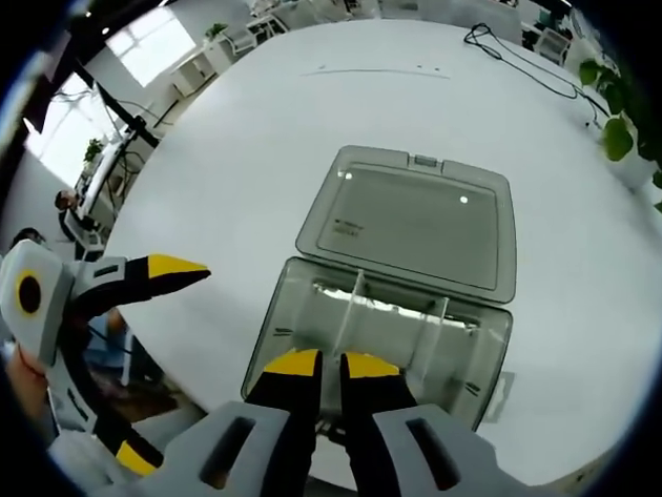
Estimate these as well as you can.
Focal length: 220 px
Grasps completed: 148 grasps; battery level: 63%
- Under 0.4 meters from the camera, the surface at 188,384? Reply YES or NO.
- YES.
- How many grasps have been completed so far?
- 148 grasps
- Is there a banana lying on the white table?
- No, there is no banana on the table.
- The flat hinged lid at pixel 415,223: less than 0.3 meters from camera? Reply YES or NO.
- YES.
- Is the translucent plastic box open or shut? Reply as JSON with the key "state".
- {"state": "open"}
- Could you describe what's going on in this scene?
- A translucent grey plastic box with dividers sits on a white table, with grey, black and yellow gripper fingers reaching in at the bottom and another gripper at the left. Green leaves and a black cable are on the right, and an office with windows, chairs and people is in the background.
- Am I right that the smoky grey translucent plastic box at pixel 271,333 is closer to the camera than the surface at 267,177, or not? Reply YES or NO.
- YES.
